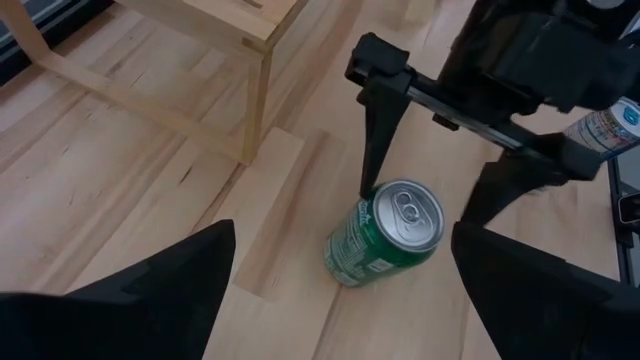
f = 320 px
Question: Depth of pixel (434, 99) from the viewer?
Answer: 22.0 centimetres

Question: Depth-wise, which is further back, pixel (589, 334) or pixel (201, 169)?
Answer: Pixel (201, 169)

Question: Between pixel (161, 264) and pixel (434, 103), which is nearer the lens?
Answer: Pixel (161, 264)

